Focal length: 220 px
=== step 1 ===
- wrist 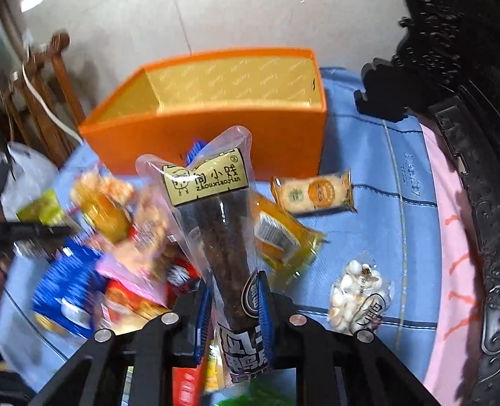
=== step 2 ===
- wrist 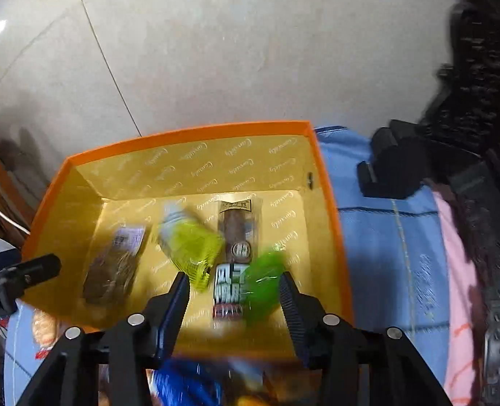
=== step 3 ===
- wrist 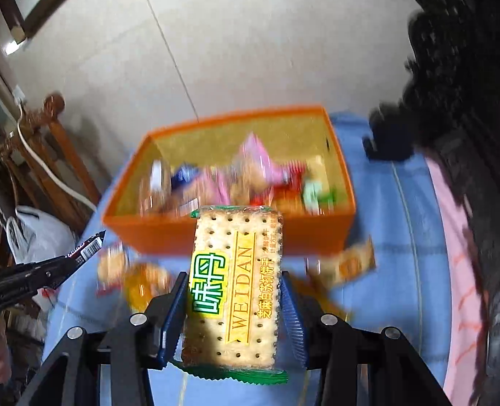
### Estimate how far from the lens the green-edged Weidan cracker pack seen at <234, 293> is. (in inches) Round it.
4

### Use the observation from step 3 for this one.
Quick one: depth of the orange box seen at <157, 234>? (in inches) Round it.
11

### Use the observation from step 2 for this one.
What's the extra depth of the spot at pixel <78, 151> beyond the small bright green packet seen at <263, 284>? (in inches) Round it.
7

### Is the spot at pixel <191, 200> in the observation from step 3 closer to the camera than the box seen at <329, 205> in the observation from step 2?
No.

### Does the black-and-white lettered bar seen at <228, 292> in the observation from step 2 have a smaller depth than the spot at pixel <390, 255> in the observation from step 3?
Yes.

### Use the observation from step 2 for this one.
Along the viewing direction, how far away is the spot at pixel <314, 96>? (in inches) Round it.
11

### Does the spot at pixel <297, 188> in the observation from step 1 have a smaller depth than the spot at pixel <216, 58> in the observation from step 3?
Yes.

